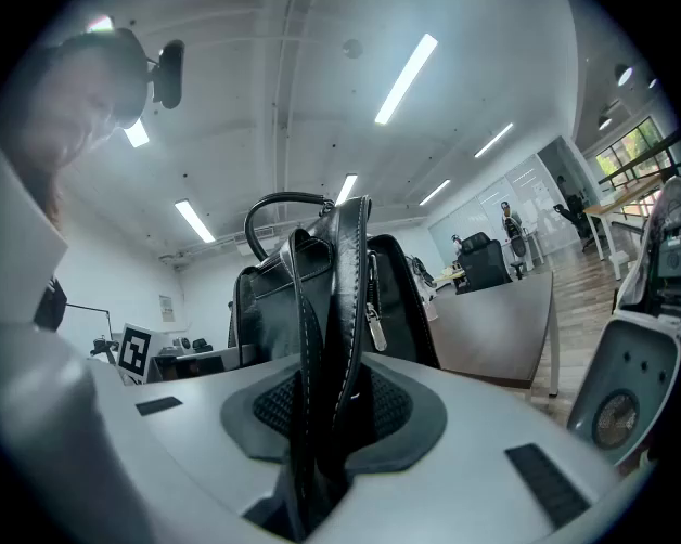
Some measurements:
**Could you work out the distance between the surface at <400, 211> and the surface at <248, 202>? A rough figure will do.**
around 471cm

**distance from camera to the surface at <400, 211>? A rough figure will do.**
around 537cm

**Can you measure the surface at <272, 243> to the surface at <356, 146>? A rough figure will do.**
around 294cm

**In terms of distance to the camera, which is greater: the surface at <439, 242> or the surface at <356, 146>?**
the surface at <439, 242>

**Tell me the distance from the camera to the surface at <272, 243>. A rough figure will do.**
around 391cm

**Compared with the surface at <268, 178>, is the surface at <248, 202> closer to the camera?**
no

